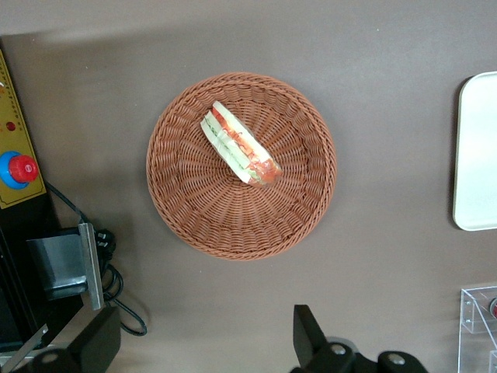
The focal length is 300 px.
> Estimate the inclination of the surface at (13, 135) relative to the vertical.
2 deg
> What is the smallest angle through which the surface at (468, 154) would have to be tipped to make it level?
2 deg
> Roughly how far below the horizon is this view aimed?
76 deg
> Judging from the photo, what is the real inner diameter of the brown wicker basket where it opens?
0.274 m
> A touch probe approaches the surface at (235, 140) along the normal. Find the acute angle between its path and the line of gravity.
45 deg
